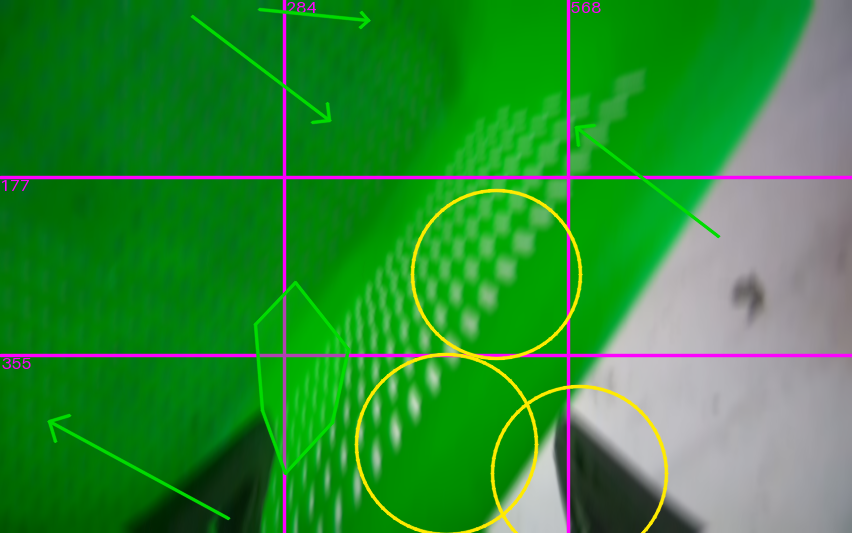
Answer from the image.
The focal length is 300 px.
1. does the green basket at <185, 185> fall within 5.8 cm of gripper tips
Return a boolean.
False
